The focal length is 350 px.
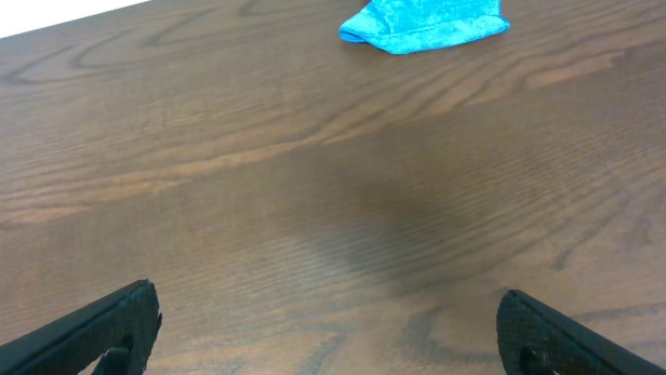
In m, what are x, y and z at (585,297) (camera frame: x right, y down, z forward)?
(0.194, 0.085, 0.271)

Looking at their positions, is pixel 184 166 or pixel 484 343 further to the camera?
pixel 184 166

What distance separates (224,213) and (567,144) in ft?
1.096

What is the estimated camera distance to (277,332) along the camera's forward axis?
0.278 meters

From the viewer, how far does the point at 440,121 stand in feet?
1.189

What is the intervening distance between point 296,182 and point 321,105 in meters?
0.099

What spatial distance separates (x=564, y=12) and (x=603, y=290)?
33.7 cm

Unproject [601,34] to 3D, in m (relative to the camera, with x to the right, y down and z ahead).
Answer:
(0.307, -0.175, 0.401)

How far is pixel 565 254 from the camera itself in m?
0.287

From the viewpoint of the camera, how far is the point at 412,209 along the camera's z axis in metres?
0.318

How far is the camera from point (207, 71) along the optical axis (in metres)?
0.432

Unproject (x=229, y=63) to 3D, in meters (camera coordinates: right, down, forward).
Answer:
(-0.130, -0.156, 0.436)

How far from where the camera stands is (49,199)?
361mm

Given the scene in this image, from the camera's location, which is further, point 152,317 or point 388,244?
point 388,244

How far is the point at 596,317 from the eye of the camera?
0.263 metres

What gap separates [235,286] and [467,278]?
0.635 ft

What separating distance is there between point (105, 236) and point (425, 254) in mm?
301

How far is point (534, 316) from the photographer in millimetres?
79

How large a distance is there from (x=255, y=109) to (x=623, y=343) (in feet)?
1.258

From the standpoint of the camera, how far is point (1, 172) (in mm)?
384

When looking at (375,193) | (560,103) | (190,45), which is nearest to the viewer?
(375,193)

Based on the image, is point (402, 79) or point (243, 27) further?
point (243, 27)

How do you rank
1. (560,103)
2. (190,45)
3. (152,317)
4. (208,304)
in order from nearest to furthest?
1. (152,317)
2. (208,304)
3. (560,103)
4. (190,45)
